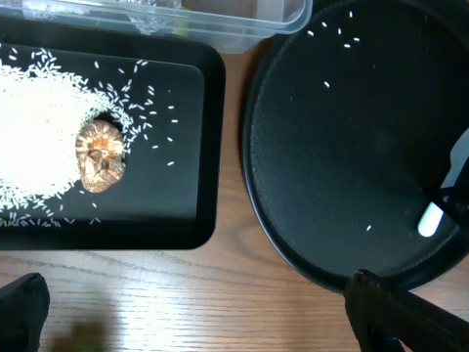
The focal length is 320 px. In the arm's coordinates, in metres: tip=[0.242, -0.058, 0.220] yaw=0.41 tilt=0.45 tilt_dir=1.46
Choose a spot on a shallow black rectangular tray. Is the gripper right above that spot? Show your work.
Shallow black rectangular tray: at (157, 209)
Going straight down, the gripper lands at: (144, 193)
Gap right in the picture ≈ 0.013 m
Gap up in the picture ≈ -0.017 m
Picture right, in the arm's axes = (cos(yaw), sin(yaw)) = (cos(0.41), sin(0.41)) = (0.917, 0.399)
Picture up, in the arm's axes = (-sin(yaw), cos(yaw)) = (-0.399, 0.917)
Move = gap right × picture right + gap up × picture up = 0.013 × (0.917, 0.399) + (-0.017) × (-0.399, 0.917) = (0.019, -0.010) m
New position = tip + move = (0.242, -0.058) + (0.019, -0.010) = (0.261, -0.068) m
Distance to move = √(0.019² + (-0.010)²) = 0.021 m
Lined up (within 0.02 m)? 0.021 ≥ 0.02, so no
